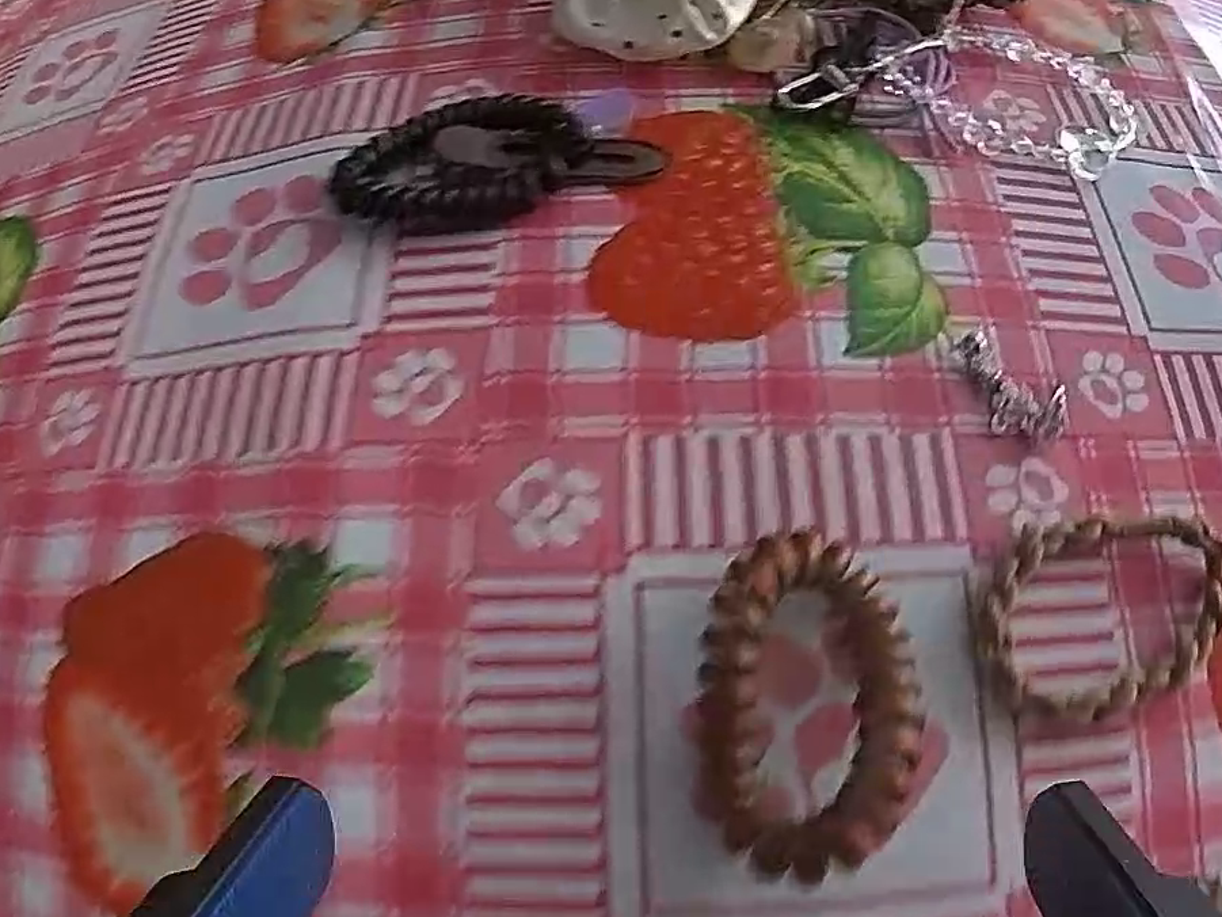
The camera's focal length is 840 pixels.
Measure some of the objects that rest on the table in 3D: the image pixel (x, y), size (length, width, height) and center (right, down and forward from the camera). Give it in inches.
- brown braided bracelet: [878, 792]; [2.3, 1.4, 0.8]; [1.3, 1.6, 5.3] in

